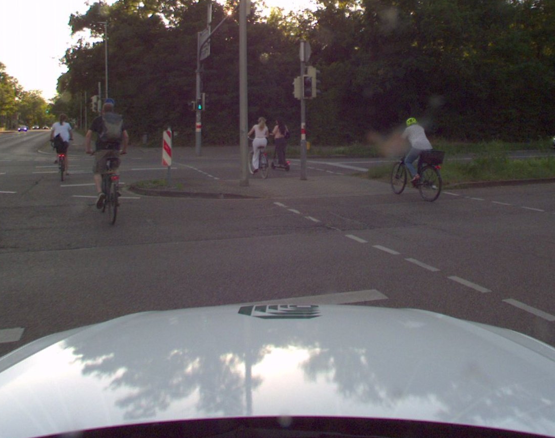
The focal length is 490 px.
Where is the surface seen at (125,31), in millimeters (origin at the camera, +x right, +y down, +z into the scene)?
(-10029, -12129, 30575)

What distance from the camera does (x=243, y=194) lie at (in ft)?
33.8

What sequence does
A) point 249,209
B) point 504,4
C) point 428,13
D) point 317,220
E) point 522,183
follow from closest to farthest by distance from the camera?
point 317,220
point 249,209
point 522,183
point 428,13
point 504,4

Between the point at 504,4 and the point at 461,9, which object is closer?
the point at 461,9

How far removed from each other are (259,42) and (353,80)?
625 centimetres

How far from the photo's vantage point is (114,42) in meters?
36.5

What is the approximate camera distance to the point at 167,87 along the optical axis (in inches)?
1247

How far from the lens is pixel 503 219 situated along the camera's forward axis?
8077 millimetres

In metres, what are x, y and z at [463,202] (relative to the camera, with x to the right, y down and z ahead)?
(3.65, -0.36, 9.82)

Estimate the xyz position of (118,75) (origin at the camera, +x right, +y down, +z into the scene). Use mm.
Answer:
(-13520, -11941, 40131)

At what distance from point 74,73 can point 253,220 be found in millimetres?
32849

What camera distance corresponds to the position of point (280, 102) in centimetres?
3082

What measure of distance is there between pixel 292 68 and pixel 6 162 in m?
19.3

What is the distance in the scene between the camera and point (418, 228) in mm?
7386

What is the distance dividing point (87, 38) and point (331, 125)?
23.9 metres

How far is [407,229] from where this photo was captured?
723 cm

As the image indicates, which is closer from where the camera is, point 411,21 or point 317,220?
point 317,220

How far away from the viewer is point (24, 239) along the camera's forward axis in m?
6.68

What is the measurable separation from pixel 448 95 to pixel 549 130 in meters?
9.84

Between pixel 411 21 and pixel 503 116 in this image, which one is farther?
pixel 503 116

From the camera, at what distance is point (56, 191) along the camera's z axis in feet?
35.8

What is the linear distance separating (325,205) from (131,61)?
3220 cm

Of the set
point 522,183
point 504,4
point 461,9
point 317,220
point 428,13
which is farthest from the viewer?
point 504,4
